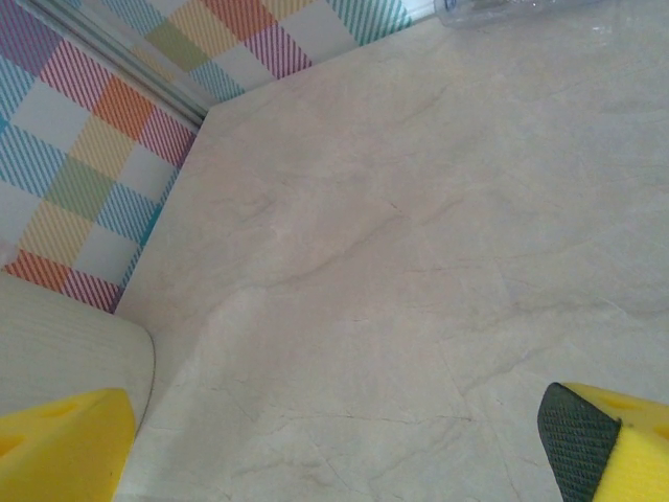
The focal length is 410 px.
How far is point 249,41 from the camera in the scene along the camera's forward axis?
24.63 inches

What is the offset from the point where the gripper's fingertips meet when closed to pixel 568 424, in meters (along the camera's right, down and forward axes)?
(0.047, 0.000, -0.011)

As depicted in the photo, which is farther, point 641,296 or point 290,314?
point 290,314

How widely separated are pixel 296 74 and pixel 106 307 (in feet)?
1.74

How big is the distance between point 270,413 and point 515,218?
0.27 meters

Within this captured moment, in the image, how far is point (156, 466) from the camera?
17.85 inches

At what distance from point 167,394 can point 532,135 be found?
48.0 cm

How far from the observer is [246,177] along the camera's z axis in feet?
1.98

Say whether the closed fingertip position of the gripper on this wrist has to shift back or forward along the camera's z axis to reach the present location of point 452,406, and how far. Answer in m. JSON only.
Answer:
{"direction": "forward", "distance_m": 0.189}

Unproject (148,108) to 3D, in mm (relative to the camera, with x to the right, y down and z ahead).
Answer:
(-354, -282, 800)

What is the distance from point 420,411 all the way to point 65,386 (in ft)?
1.26

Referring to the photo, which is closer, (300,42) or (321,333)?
(321,333)

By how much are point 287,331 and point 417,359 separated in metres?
0.15

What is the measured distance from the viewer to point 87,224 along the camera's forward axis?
0.72m

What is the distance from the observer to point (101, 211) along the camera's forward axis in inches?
29.09

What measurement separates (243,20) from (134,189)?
380 millimetres

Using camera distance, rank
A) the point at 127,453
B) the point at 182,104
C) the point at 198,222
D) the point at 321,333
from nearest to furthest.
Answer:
the point at 127,453
the point at 321,333
the point at 198,222
the point at 182,104

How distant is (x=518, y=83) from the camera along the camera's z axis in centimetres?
36.2

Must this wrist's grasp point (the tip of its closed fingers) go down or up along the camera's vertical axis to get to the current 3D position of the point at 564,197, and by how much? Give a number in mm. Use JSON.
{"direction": "up", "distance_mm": 75}

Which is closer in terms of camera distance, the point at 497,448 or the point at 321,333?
the point at 497,448

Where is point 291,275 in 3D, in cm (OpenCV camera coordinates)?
(-4.2, 2.5, 44.7)

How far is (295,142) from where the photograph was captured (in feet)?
1.83

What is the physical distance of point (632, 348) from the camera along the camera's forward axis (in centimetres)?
23.3

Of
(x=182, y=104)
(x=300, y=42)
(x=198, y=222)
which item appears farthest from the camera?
(x=182, y=104)

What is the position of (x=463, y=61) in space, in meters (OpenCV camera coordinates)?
(0.137, -0.196, 0.418)

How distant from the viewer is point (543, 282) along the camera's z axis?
279 millimetres

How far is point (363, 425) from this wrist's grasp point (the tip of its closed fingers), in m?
0.25
